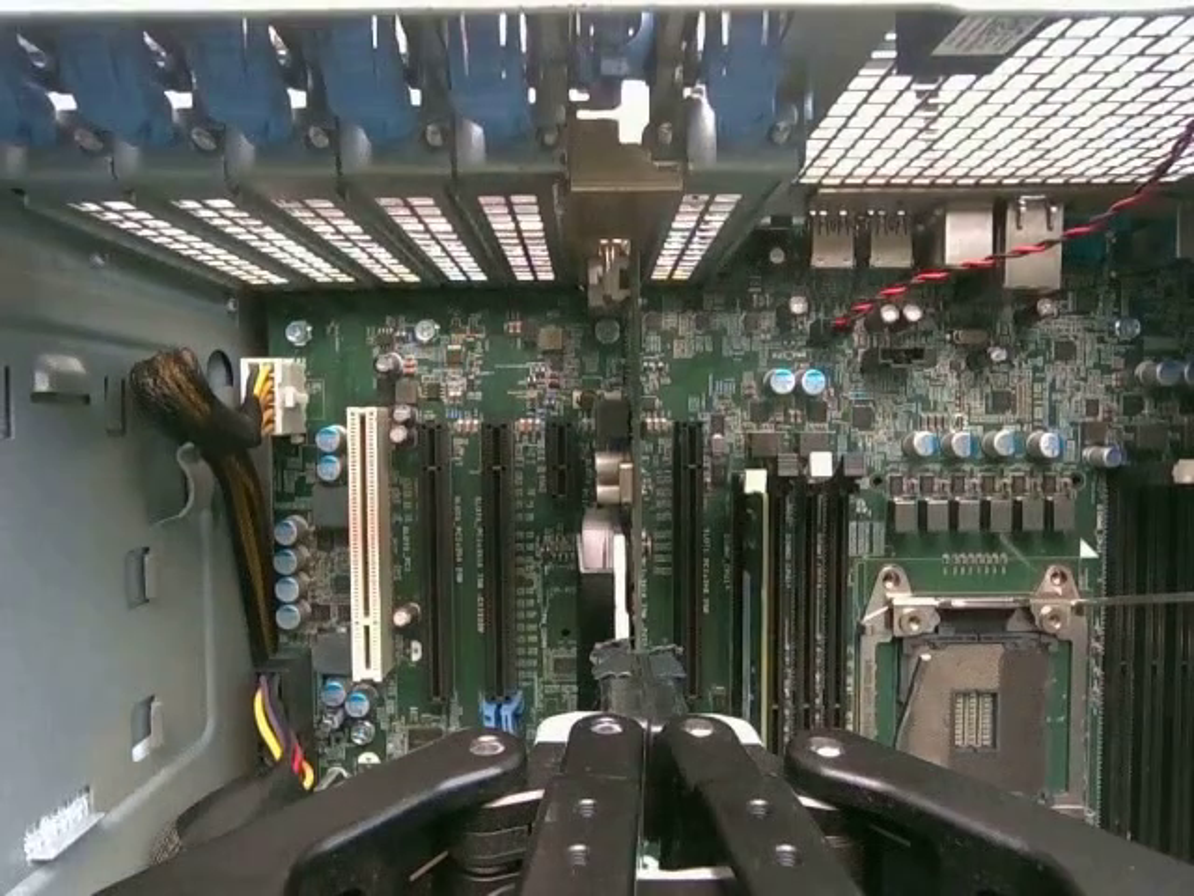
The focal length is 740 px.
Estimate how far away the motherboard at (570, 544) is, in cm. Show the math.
Real span: about 27.4 cm
Edges: (277, 548), (1107, 539)
Apparent span = sqrt((1107 - 277)^2 + (548 - 539)^2) = 830 px
Depth = focal length * real span / apparent span = 740 * 27.4 / 830 = 24.4 cm
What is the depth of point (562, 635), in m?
0.24
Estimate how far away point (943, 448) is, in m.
0.24
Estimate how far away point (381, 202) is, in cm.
14.7
